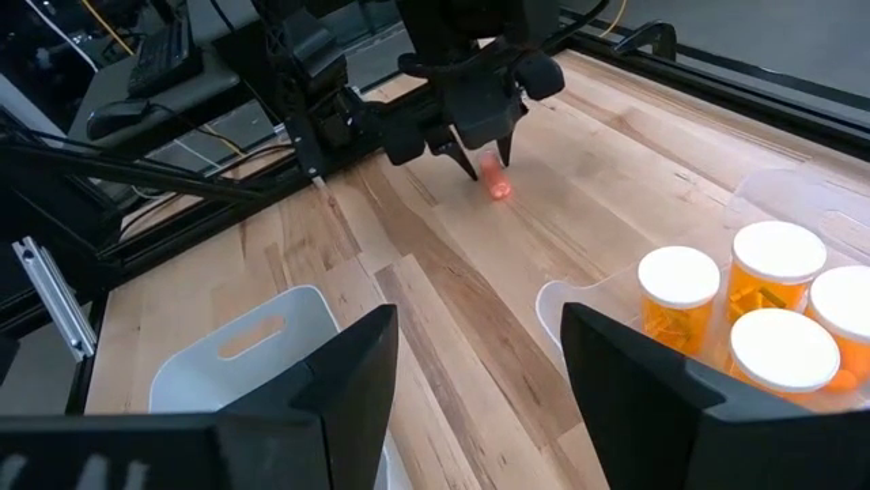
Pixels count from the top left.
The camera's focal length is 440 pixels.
<question>Give me the in-plane correction for aiming the gripper at the white cap at (x=783, y=347). No need to be exact.</question>
<answer>Right 13 cm and down 5 cm.</answer>
<question>I need the approach-axis distance from the fingertips to the white cap at (x=783, y=347). No need to be exact.</question>
<answer>6 cm.</answer>
